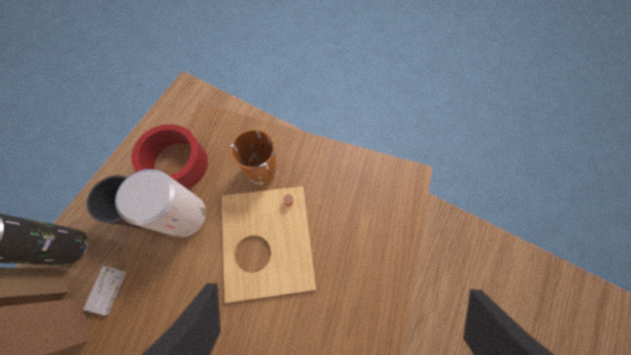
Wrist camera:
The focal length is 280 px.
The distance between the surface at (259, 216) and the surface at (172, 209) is 13.5 cm.
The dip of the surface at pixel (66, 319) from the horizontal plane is 90 degrees.
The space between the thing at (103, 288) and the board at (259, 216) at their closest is 13.9 cm.
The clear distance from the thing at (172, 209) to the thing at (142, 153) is 0.7 cm.
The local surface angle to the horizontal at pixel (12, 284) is 90 degrees.
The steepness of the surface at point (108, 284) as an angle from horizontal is 0 degrees.
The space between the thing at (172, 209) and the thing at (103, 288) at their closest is 7.6 cm.
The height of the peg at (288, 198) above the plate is 1.9 cm.
